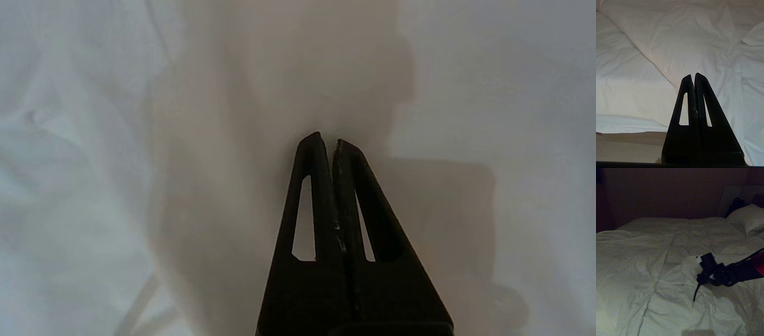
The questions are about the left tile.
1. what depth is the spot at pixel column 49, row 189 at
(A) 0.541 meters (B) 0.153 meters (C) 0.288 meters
B
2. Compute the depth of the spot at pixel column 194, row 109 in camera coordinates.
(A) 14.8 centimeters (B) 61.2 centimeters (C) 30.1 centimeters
A
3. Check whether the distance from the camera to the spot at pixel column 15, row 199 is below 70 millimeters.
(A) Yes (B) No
B
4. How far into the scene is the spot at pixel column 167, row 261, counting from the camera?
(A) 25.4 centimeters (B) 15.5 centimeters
B
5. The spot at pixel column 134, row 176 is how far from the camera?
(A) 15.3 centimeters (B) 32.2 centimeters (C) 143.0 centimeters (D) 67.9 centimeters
A
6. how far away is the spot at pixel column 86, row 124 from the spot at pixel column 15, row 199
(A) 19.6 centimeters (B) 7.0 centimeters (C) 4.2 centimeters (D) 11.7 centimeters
C
